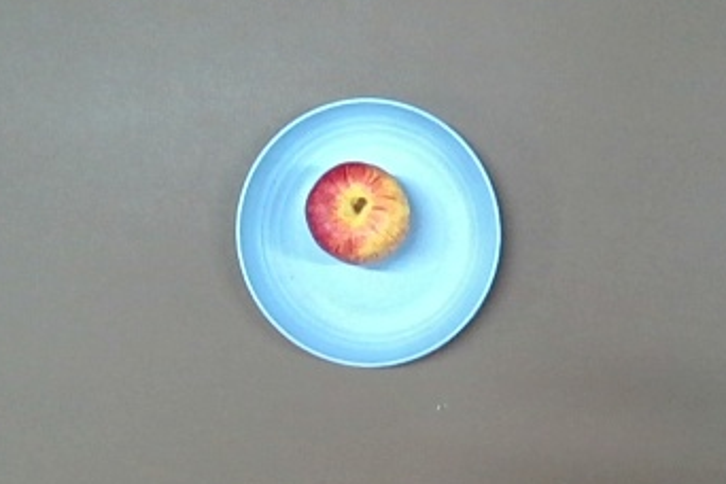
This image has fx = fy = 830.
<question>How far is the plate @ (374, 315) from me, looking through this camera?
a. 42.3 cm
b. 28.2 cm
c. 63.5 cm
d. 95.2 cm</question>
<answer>c</answer>
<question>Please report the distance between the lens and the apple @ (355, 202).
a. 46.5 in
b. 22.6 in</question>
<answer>b</answer>
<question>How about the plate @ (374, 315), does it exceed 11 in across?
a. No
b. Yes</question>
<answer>a</answer>
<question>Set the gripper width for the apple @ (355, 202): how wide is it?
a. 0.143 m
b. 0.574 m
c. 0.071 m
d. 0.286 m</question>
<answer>c</answer>
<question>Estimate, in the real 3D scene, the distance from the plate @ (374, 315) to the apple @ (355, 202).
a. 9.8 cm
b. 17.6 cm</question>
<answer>a</answer>
